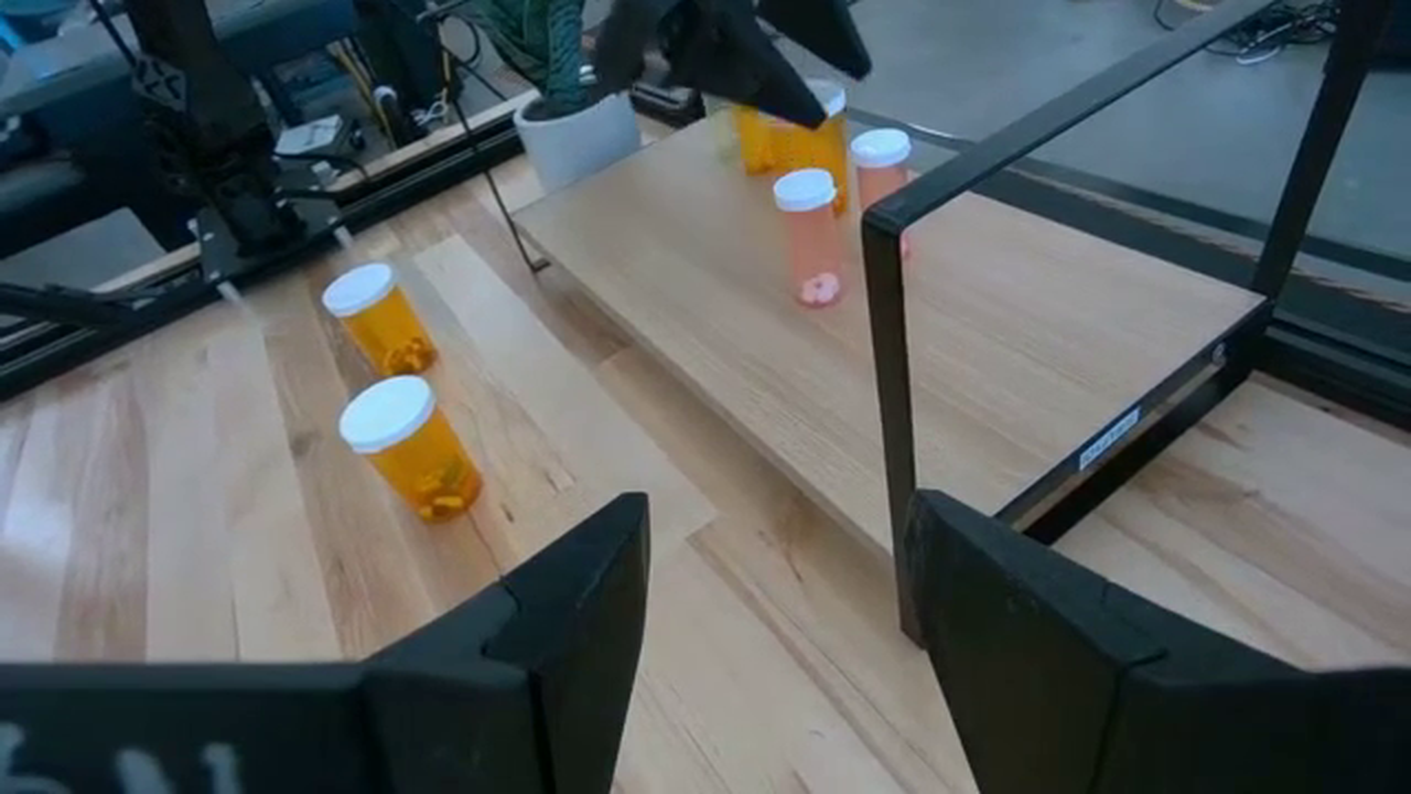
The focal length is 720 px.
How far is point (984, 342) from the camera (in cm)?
31.0
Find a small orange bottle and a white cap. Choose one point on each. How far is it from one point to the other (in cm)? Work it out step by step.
Small orange bottle: pixel (805, 190), depth ≈ 31.6 cm
White cap: pixel (389, 411), depth ≈ 33.8 cm
Gap in the image plane ≈ 21.8 cm
Depth gap = 33.8 − 31.6 = 2.2 cm
Total distance = √(gap in the image plane² + depth gap²) = √(21.8² + 2.2²) = 21.9 cm
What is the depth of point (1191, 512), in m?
0.28
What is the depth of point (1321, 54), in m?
2.18
